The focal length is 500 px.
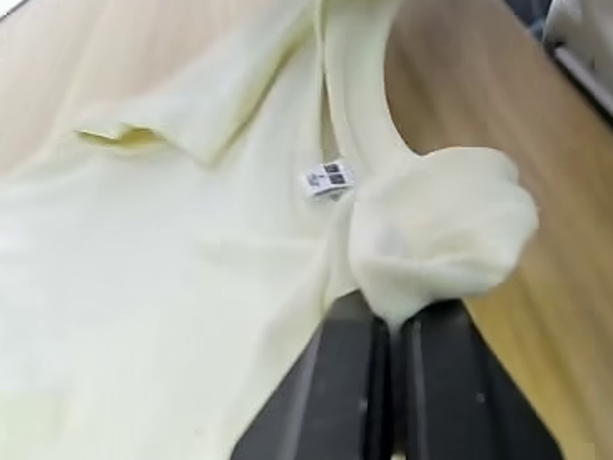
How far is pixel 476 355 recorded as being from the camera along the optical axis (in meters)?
0.065

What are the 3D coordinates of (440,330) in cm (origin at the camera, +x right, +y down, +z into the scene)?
(1.9, 1.4, 7.0)

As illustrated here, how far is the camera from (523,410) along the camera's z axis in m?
0.059

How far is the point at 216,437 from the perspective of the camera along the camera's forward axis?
128mm

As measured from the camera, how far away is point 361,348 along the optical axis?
0.069 metres

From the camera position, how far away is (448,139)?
177 millimetres

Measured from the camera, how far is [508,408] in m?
0.060

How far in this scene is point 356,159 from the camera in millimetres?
160

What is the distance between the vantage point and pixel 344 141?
0.545 feet

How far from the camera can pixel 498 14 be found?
0.200m
